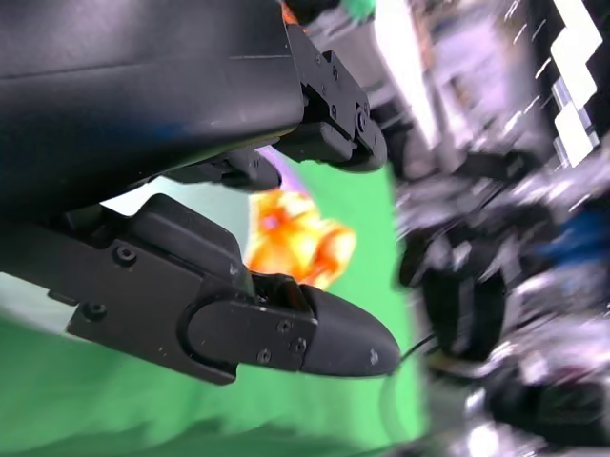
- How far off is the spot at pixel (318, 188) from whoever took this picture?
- Depth: 606 millimetres.
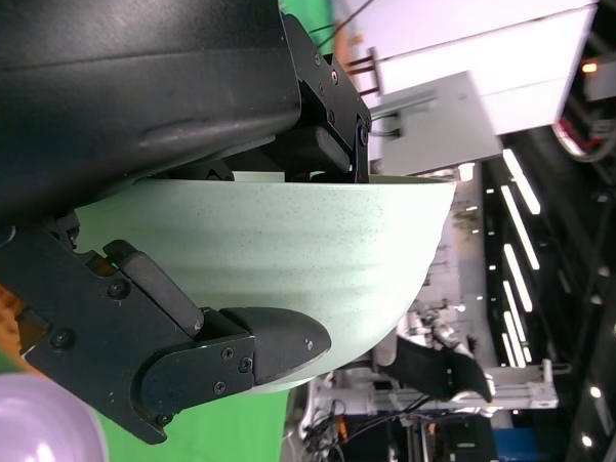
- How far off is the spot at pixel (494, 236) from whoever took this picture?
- Depth: 6039 millimetres.
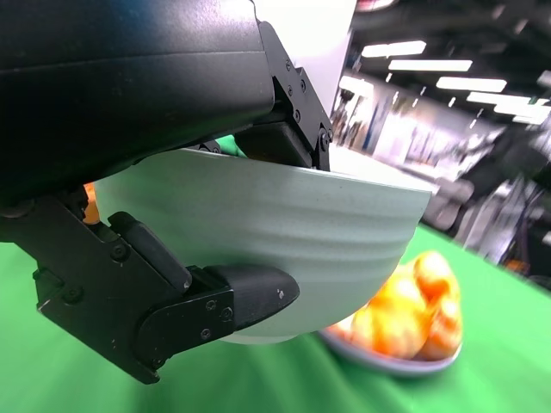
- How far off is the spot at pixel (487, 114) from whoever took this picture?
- Depth: 5794 millimetres.
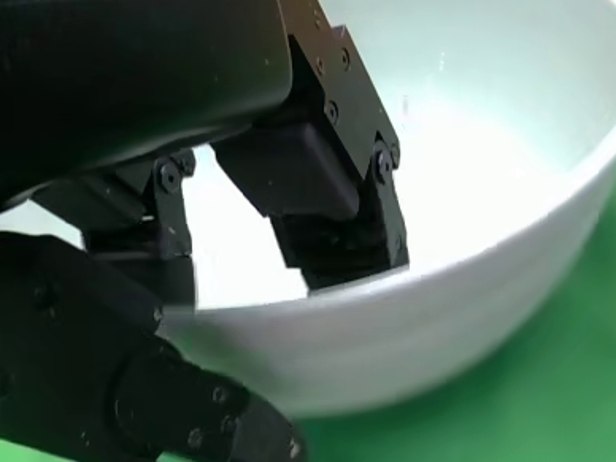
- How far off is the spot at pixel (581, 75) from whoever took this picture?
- Depth: 231 millimetres.
